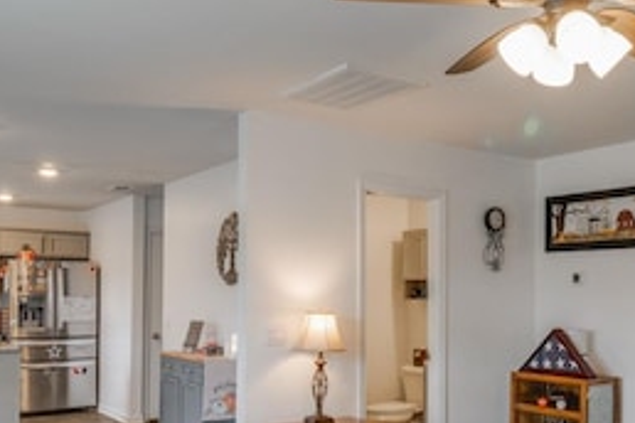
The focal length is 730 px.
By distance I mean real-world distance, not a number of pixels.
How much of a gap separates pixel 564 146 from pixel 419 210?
1.86 meters

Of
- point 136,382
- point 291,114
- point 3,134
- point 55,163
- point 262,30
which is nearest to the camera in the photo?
point 262,30

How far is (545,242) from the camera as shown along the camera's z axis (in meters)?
5.63

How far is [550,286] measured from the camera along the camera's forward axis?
552 cm

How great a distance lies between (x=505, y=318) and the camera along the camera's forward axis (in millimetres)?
5435

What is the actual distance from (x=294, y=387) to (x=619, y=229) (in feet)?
8.32

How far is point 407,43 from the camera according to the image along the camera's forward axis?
130 inches

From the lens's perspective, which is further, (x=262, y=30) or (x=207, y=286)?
(x=207, y=286)

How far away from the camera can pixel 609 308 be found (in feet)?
16.4

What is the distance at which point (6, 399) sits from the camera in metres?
6.48

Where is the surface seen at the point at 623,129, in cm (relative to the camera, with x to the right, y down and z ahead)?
(201, -53, 465)

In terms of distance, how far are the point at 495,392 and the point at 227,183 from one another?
2.82 m

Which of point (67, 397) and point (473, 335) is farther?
point (67, 397)

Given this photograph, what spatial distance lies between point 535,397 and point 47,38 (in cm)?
388

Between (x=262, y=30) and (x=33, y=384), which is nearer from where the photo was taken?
(x=262, y=30)

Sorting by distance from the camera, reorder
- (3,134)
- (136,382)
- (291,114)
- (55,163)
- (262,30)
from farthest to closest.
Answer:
(136,382) → (55,163) → (3,134) → (291,114) → (262,30)

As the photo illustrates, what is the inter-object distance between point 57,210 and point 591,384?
23.4ft

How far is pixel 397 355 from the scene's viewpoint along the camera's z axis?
21.6 feet

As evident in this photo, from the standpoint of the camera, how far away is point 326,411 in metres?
4.58

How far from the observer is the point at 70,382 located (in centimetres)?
867

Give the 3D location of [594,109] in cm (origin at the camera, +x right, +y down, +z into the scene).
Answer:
(163, -59, 420)

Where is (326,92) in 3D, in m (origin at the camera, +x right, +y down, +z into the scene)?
(0.07, -0.61, 4.04)

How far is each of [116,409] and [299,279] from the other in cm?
470
